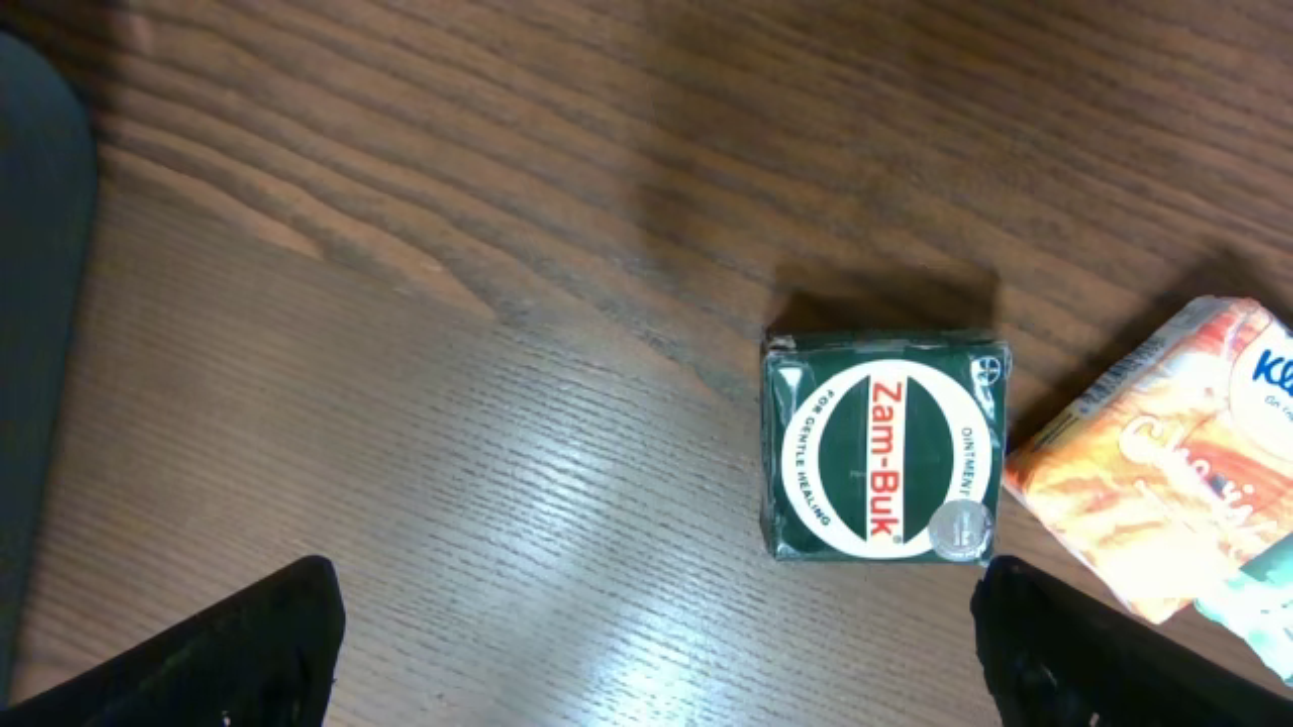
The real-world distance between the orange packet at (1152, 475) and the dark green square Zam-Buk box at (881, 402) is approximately 7.1 centimetres.
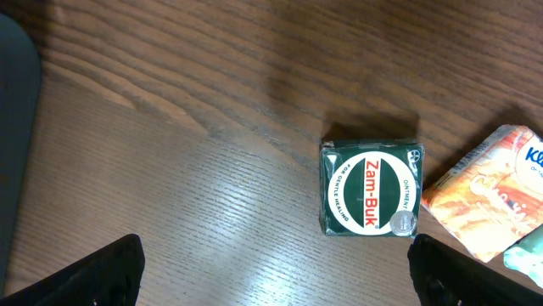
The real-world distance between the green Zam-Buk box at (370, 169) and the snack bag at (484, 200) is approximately 7.1 centimetres.
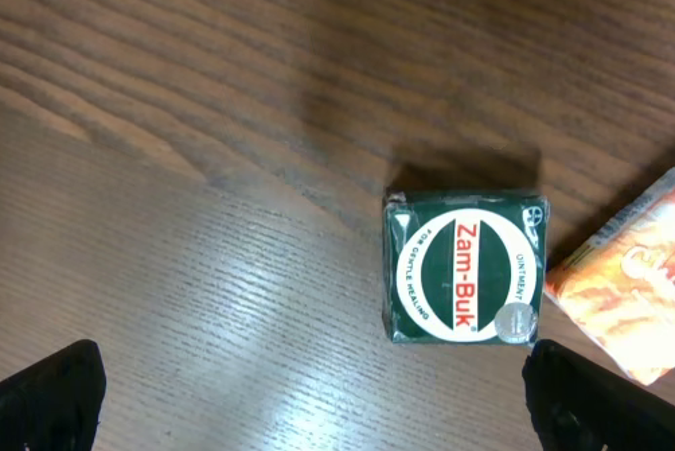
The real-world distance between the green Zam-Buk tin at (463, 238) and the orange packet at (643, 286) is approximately 7.1 centimetres.
